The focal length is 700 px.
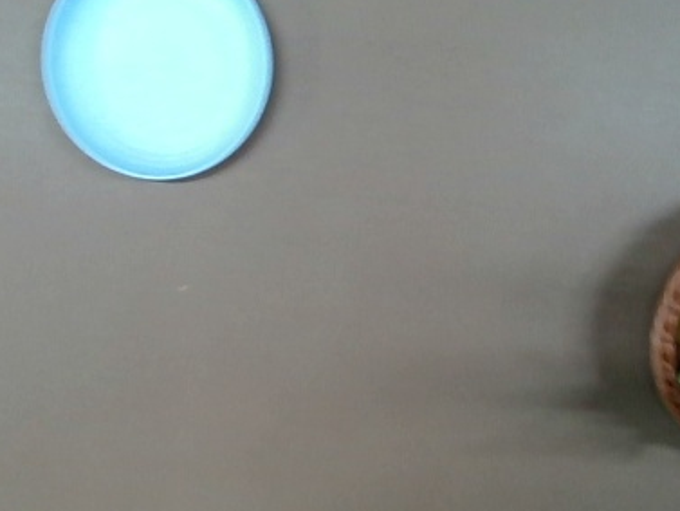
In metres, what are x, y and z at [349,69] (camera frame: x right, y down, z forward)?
(0.007, -0.166, 0.641)

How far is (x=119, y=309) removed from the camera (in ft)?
2.171

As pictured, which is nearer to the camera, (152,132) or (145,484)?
(152,132)

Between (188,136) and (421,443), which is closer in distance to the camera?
(188,136)

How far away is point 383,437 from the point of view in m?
0.688

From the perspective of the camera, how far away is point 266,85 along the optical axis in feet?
2.025

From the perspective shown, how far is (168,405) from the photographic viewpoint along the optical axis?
67.6cm

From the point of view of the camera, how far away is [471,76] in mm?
646

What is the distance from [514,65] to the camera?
0.646m

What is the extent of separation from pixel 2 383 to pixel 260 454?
0.879 ft

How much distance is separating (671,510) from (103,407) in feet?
1.895

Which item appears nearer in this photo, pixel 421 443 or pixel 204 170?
pixel 204 170

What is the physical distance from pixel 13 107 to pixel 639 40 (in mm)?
567

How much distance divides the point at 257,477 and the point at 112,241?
27.4 cm

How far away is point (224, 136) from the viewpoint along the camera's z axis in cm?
62.8

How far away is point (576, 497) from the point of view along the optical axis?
0.702 meters

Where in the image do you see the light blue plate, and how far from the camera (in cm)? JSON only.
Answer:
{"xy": [157, 60], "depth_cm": 62.8}

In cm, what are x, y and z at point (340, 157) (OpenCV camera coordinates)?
(-0.1, -8.9, 65.1)
